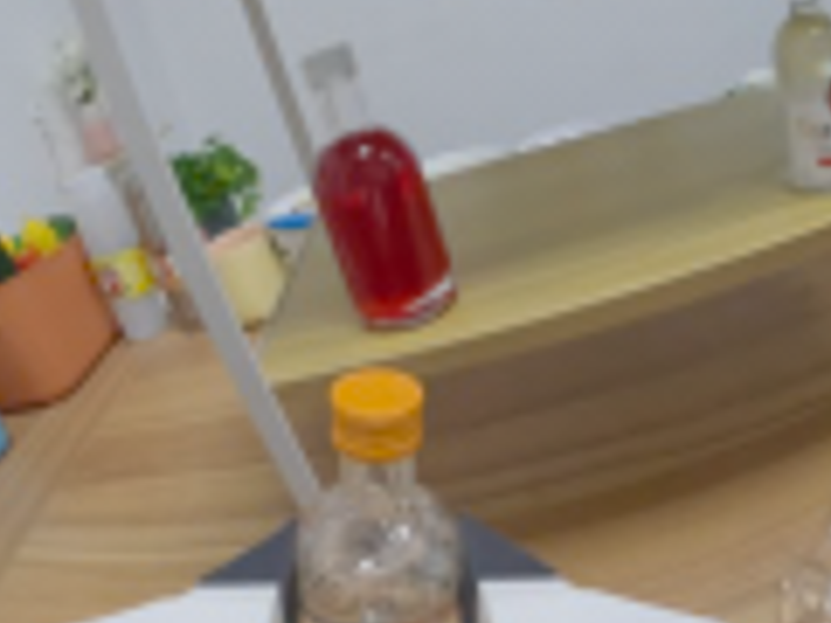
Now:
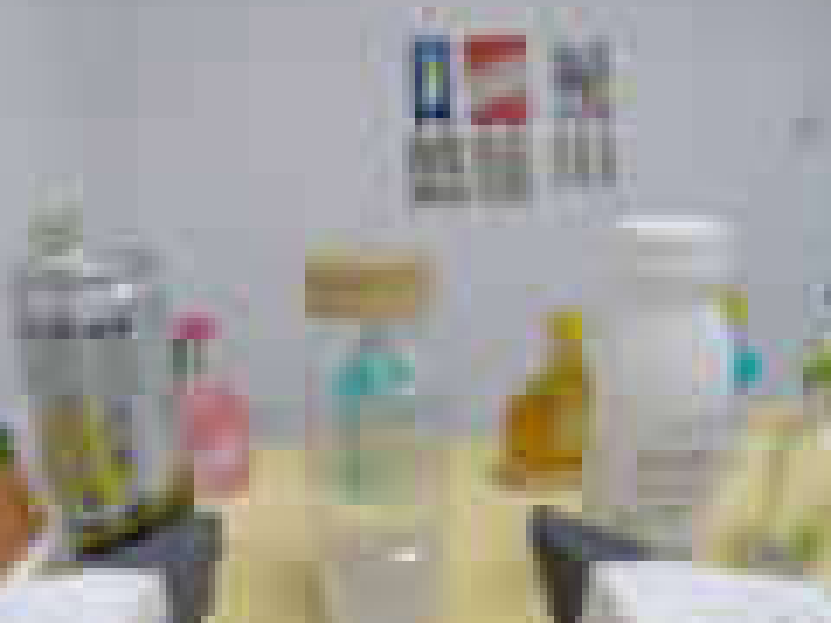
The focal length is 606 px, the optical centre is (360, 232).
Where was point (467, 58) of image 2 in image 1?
out of view
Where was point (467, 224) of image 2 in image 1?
out of view
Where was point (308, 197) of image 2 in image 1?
out of view
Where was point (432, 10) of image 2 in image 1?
out of view
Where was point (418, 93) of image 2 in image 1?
out of view
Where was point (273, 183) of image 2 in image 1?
out of view
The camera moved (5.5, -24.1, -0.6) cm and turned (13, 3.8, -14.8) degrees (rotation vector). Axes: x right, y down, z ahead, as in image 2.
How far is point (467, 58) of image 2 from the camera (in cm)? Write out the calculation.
In image 1: out of view, so can't triangulate
Depth by eye ~ 192.9 cm
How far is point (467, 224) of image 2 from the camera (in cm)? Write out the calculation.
In image 1: out of view, so can't triangulate
Depth by eye ~ 198.4 cm
